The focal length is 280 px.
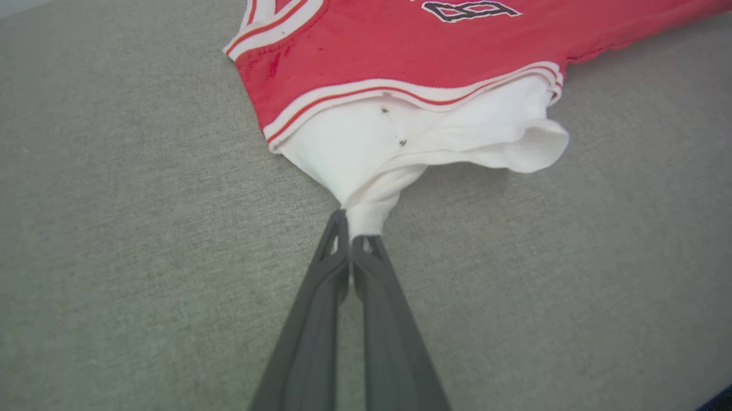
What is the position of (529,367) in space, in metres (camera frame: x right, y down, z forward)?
(0.073, 0.077, 0.123)

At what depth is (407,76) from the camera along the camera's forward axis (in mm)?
176

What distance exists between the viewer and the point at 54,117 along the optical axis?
17.3 cm

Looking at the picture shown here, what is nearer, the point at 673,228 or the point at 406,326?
the point at 406,326

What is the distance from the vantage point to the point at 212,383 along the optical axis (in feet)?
0.379

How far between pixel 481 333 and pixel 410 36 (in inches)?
7.63

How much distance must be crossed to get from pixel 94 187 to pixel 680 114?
36.6cm

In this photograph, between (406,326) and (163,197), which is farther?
(163,197)

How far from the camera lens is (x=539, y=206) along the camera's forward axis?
0.150m

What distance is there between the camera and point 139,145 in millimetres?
160

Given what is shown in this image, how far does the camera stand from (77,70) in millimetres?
195

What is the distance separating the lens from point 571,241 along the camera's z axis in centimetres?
14.3

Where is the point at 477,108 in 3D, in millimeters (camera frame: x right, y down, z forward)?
(62, -50, 158)

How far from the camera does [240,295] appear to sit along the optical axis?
0.128 metres

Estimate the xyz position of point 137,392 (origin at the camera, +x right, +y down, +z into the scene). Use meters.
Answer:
(-0.097, 0.083, 0.113)

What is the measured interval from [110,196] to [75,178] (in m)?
0.029

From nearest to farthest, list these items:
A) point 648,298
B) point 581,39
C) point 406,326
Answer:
point 406,326 < point 648,298 < point 581,39

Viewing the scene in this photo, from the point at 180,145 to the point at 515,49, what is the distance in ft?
0.733

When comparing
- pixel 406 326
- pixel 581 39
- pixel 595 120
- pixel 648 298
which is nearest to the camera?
pixel 406 326

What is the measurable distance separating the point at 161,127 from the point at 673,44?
0.377 meters

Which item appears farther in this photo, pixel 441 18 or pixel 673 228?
pixel 441 18

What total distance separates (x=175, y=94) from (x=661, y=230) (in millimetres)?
299

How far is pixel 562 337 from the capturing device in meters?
0.128
